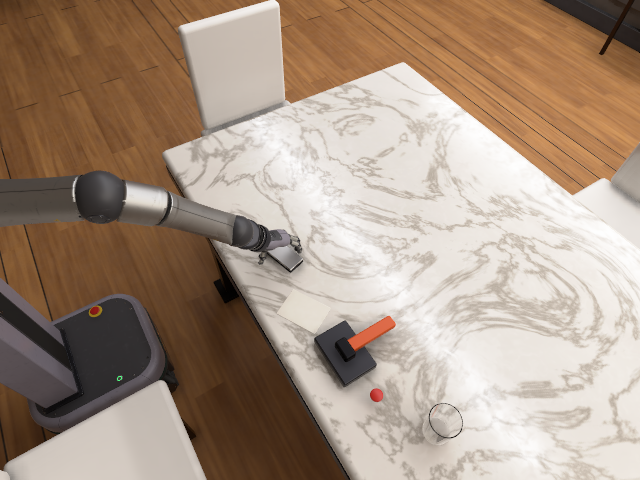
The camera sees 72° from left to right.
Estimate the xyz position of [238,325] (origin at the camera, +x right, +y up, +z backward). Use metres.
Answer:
(-0.348, -0.365, -1.883)

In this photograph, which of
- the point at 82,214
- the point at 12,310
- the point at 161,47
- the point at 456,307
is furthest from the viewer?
the point at 161,47

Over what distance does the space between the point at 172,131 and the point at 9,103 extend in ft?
3.561

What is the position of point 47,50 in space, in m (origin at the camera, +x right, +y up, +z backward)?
(-1.905, 1.325, -3.081)

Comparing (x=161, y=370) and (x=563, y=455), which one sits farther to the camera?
(x=161, y=370)

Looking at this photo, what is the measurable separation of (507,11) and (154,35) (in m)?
2.715

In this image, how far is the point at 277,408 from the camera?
168.4 centimetres

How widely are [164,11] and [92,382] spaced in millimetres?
2992

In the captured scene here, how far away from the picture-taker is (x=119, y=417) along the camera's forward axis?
1.212 m

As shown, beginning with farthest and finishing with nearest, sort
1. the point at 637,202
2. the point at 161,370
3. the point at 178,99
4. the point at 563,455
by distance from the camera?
the point at 178,99 > the point at 637,202 > the point at 161,370 > the point at 563,455

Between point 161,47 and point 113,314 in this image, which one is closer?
point 113,314

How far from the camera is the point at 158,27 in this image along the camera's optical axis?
10.746ft

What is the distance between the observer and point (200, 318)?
190.0cm

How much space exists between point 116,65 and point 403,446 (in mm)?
3051

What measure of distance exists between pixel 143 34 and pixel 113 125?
39.74 inches

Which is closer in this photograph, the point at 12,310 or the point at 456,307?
the point at 456,307

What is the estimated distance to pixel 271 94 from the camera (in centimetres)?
194.5

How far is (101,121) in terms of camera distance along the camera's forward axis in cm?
264.7

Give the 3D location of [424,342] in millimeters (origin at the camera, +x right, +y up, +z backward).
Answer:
(247, -243, -1043)

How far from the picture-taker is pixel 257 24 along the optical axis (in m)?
1.673

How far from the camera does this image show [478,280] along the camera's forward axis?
3.754ft

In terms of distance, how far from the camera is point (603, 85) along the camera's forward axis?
291.8 cm

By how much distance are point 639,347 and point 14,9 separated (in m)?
4.407
